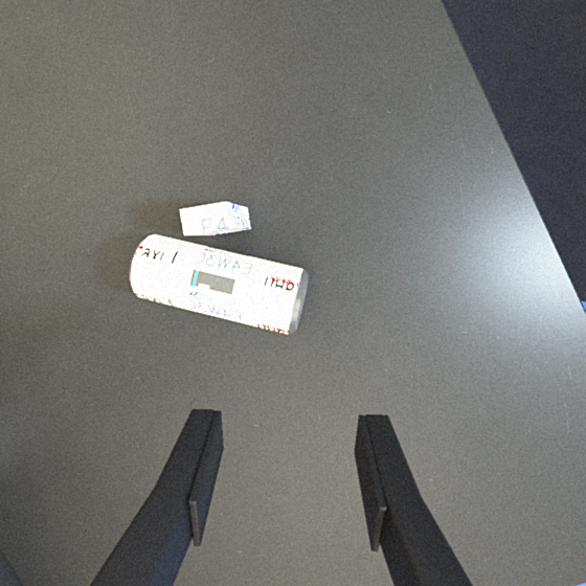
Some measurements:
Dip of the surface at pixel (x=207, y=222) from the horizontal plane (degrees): 0
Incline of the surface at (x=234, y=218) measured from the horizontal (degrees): 90
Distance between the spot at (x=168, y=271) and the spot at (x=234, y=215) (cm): 6.5
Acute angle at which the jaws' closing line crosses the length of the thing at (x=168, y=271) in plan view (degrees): 11
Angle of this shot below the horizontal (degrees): 79
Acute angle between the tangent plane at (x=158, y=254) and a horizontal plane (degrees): 35
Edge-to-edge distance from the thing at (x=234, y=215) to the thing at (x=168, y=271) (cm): 0.8
